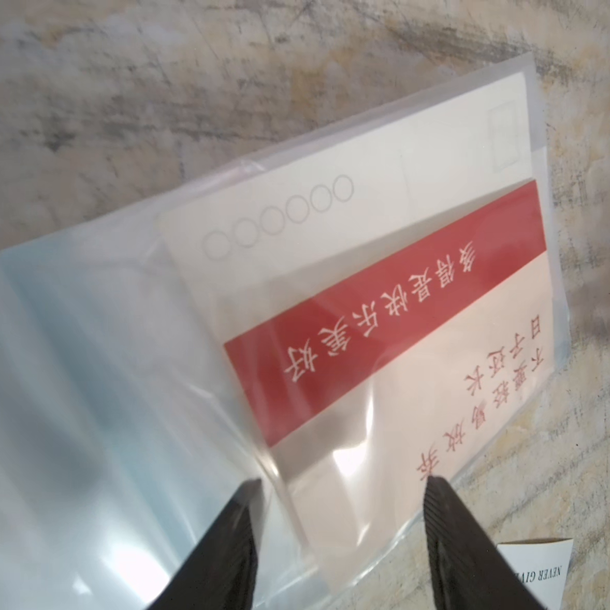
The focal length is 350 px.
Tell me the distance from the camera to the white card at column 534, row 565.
22.9 centimetres
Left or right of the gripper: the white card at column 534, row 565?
Right
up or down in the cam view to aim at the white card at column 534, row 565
Down
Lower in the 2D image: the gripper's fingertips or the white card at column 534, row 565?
The white card at column 534, row 565
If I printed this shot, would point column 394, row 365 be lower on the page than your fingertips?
No
